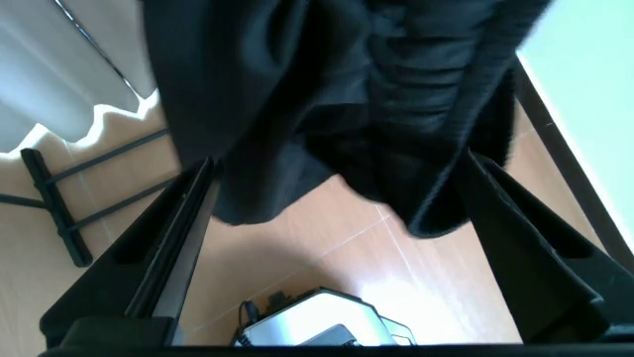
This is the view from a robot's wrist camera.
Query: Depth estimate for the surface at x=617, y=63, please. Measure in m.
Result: 1.067 m
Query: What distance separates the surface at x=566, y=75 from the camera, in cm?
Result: 121.8 cm
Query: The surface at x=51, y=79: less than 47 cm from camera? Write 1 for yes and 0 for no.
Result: 0
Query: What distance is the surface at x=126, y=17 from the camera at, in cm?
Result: 79.5 cm
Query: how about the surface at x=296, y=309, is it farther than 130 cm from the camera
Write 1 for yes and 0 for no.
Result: 0
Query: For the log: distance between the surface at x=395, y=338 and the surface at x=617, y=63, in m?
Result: 1.146 m
